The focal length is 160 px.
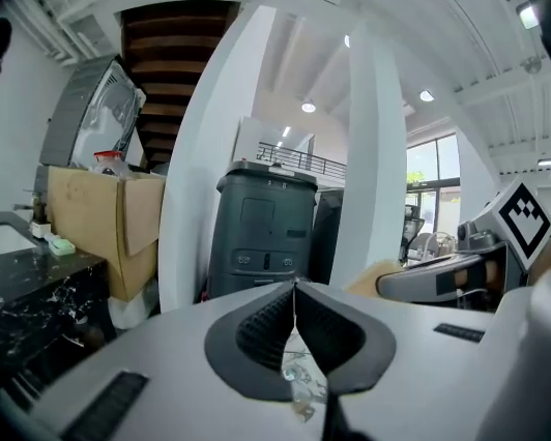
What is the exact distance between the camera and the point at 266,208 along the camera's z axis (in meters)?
0.78

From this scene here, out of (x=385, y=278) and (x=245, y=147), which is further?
(x=245, y=147)

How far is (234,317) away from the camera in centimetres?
6.9

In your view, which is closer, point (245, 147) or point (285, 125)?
point (245, 147)

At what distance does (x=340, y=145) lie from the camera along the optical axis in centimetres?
511.7

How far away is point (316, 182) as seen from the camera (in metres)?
0.80

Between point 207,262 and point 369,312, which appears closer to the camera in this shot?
point 369,312

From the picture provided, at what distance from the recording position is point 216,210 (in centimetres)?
141.7

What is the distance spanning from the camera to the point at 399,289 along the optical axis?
4.84 inches

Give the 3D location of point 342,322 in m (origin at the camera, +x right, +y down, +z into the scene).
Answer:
(0.030, 0.049, 0.064)

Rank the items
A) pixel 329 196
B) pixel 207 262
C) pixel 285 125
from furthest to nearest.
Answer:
pixel 285 125 → pixel 207 262 → pixel 329 196

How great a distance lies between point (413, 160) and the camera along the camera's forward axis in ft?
14.78

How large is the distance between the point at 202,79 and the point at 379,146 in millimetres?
912

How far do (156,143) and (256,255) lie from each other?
2401 millimetres

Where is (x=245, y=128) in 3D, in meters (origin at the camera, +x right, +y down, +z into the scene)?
(-0.382, -1.114, 1.726)

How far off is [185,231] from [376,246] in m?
0.86

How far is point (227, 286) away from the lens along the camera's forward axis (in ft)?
2.53

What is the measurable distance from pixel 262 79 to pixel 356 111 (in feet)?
14.90

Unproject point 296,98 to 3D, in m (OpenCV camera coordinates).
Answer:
(0.613, -3.933, 4.162)

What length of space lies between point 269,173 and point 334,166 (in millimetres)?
5815

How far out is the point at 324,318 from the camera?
7.6 centimetres

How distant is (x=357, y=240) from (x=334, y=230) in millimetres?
434

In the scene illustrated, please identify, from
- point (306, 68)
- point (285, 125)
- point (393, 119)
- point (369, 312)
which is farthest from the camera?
point (285, 125)
